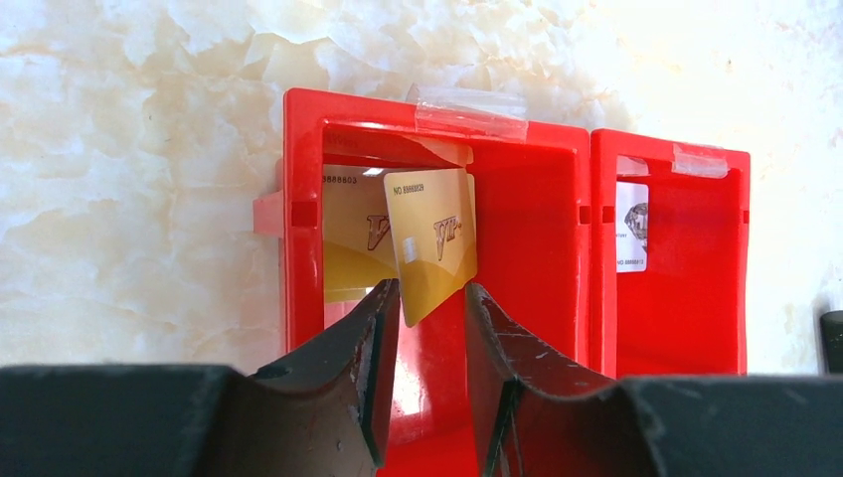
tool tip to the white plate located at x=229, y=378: not found
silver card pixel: x=630, y=227
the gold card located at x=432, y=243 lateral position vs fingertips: 0.2 cm to the right
